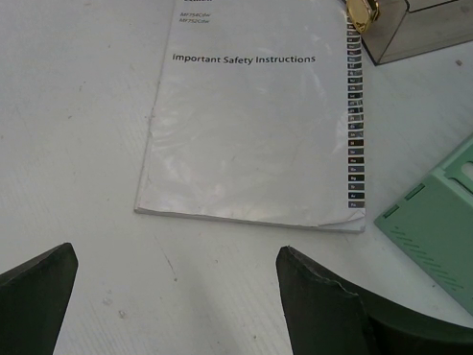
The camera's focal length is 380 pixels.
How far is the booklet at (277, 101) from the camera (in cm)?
33.6
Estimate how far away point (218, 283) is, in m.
0.29
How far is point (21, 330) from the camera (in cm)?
10.5
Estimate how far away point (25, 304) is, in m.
0.11
